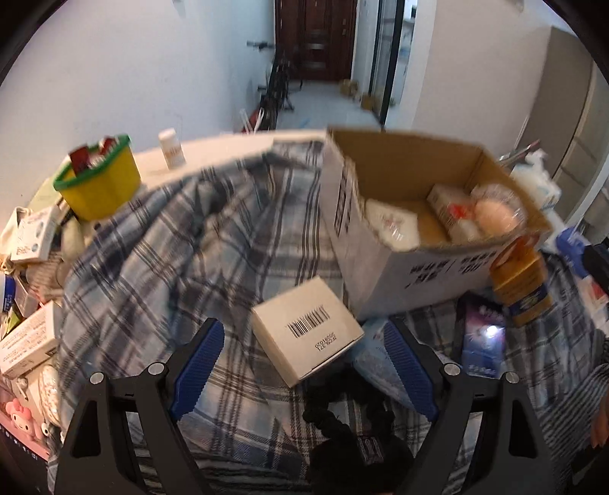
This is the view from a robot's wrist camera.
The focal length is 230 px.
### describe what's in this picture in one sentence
A gripper's two fingers reach over a cluttered surface covered in checked fabric, with a small white box between them, a large open carton behind it and a hallway in the background.

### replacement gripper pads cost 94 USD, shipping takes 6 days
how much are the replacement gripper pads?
94 USD

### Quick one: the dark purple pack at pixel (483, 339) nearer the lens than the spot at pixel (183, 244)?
Yes.

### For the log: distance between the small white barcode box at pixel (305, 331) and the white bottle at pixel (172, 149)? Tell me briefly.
My estimate is 33.9 centimetres.

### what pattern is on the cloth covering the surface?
plaid checks

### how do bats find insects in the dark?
Most insect-eating bats use echolocation, making calls and listening for the echoes.

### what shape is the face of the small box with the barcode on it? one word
Rectangular

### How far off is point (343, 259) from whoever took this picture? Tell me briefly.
18.1 centimetres or so.

